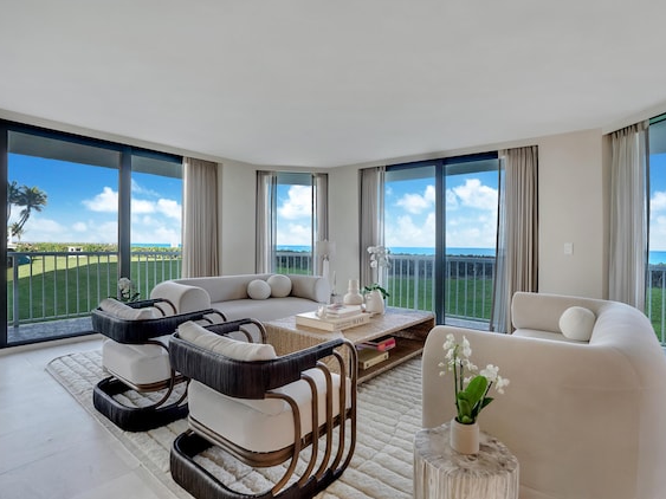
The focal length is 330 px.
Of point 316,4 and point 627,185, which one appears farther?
point 627,185

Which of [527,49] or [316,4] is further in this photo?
[527,49]

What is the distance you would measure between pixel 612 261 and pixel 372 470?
11.5 ft

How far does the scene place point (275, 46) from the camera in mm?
2193

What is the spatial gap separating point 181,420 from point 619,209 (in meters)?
4.50

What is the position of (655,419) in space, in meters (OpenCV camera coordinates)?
(1.23, 0.64, 1.22)

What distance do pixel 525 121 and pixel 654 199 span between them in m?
1.52

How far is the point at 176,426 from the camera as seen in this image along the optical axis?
219 centimetres

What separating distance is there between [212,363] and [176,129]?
3.42 meters

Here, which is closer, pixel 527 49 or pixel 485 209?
pixel 527 49

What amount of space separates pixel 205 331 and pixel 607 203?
4224 millimetres

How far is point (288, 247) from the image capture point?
6087mm

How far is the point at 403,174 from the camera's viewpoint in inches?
212

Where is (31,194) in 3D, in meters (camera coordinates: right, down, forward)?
(-3.78, -0.69, 4.36)

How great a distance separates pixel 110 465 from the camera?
5.95 ft

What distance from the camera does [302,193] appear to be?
606cm

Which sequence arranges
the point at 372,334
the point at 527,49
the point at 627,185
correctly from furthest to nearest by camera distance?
1. the point at 627,185
2. the point at 372,334
3. the point at 527,49

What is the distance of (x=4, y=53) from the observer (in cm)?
239

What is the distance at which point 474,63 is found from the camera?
2.31m

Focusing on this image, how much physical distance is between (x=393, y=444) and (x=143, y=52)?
2.98 metres

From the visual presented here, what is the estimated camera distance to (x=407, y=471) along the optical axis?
1.70 m

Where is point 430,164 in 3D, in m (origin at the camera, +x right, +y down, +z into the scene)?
(1.46, -1.27, 4.94)

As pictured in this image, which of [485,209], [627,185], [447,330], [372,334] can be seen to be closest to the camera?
[447,330]
